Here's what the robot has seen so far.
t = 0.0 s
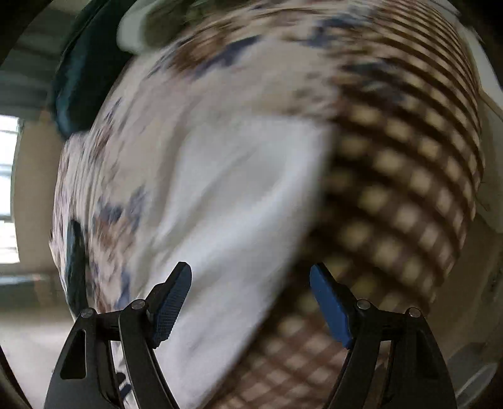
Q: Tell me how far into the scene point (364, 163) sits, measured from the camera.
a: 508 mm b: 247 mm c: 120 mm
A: c
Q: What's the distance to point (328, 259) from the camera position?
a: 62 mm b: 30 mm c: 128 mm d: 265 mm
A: c
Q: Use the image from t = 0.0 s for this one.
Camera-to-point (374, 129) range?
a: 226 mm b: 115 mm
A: b
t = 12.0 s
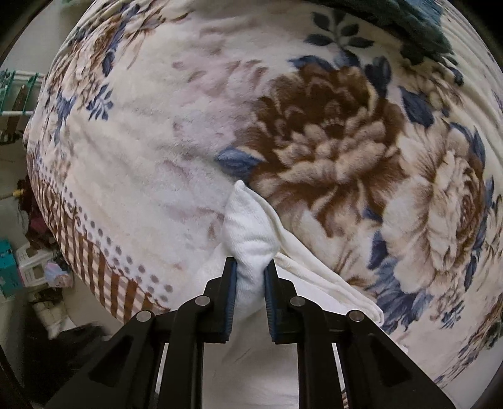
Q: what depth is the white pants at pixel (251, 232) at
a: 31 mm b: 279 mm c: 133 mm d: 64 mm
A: c
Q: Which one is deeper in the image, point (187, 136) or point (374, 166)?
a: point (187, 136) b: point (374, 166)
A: a
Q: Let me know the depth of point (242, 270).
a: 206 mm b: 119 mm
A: b
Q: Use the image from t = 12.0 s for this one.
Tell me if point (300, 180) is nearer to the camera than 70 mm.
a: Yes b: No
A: b
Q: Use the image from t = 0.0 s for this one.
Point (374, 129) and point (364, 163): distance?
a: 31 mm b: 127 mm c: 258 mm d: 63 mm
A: a
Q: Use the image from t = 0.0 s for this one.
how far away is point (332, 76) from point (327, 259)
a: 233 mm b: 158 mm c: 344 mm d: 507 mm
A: b
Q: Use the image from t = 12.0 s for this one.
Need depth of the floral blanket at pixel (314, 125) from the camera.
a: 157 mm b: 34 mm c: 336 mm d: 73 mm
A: a
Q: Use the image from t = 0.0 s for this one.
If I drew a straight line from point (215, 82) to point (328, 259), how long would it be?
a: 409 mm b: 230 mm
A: b
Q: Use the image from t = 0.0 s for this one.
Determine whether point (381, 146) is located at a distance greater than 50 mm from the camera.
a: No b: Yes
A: b
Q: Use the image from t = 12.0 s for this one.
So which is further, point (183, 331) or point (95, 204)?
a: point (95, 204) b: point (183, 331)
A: a
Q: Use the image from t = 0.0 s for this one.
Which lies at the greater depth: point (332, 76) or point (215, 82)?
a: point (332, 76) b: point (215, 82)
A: b
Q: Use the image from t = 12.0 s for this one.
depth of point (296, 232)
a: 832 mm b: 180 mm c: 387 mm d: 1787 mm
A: b
